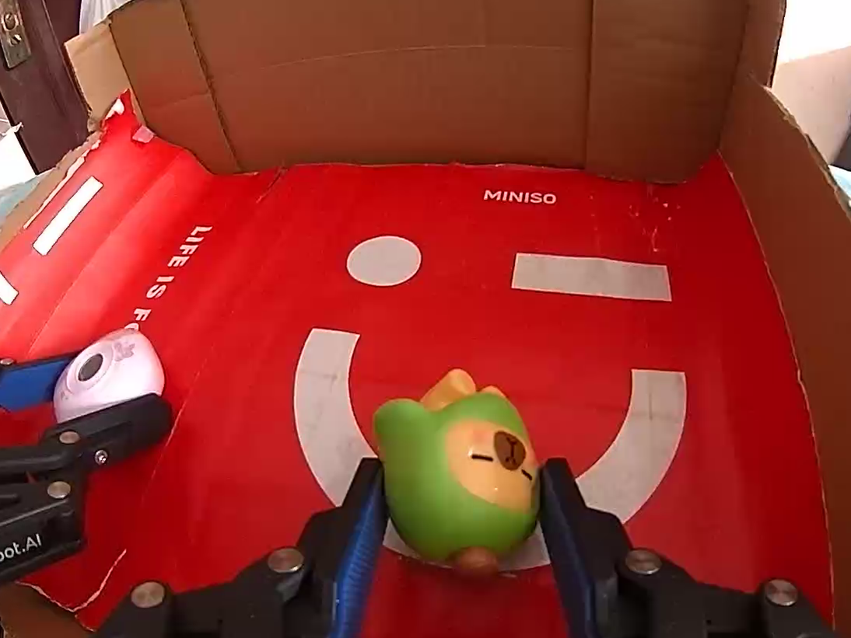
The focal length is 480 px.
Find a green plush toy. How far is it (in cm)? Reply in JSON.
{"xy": [458, 455], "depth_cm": 10.2}
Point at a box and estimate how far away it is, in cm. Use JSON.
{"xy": [579, 38], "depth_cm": 17.4}
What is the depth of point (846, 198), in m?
0.096
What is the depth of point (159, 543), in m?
0.128
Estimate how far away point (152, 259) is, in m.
0.224
